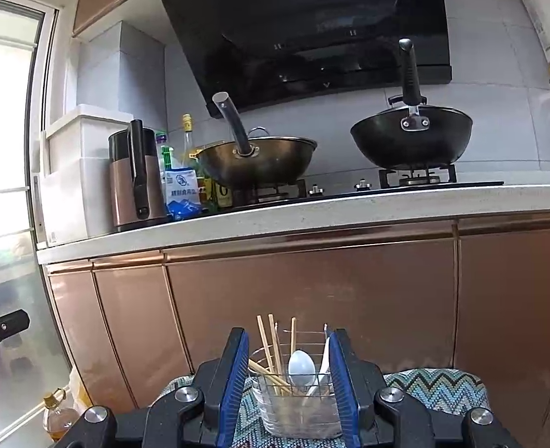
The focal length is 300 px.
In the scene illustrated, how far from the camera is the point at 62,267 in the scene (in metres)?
0.739

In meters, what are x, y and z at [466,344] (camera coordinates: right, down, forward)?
(0.362, 0.219, 0.458)

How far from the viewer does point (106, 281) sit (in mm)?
681

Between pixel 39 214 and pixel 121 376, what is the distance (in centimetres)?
69.8

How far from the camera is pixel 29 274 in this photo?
89.0cm

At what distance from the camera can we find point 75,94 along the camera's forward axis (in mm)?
977

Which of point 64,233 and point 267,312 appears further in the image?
point 64,233

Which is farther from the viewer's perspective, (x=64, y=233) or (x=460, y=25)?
(x=460, y=25)

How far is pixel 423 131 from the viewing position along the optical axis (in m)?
0.573

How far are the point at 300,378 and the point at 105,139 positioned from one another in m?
0.801

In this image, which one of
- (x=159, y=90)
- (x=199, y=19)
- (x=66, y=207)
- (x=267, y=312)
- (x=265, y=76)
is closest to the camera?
(x=267, y=312)

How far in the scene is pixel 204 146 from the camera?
3.716 ft

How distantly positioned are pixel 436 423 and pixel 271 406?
0.380 m

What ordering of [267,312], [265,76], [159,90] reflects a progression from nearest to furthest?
[267,312] < [265,76] < [159,90]

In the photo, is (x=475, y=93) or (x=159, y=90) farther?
(x=159, y=90)

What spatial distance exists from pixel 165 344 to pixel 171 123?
947 millimetres

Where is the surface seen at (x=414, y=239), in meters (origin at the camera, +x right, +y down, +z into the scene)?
(0.232, 0.023, 0.472)

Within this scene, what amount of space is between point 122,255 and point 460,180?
1.075 metres

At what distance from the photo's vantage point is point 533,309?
41.1 cm

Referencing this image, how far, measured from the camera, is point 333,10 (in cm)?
68.2

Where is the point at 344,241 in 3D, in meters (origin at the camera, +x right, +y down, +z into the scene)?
(0.117, 0.029, 0.506)

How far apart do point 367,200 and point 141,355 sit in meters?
0.654

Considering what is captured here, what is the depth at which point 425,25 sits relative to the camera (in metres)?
0.744
